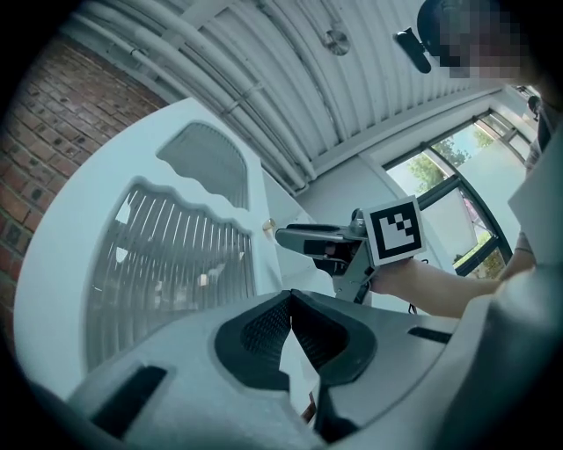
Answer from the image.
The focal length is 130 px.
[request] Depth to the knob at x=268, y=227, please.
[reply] 10.2 inches
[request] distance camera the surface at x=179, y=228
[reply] 4.8 inches
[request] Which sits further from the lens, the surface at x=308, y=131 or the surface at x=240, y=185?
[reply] the surface at x=308, y=131
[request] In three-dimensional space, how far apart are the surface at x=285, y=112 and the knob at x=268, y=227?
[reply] 54.0 inches
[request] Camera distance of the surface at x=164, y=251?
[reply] 3.9 inches
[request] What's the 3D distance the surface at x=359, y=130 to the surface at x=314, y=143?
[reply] 23.6 inches
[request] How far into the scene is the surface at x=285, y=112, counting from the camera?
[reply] 42.5 inches
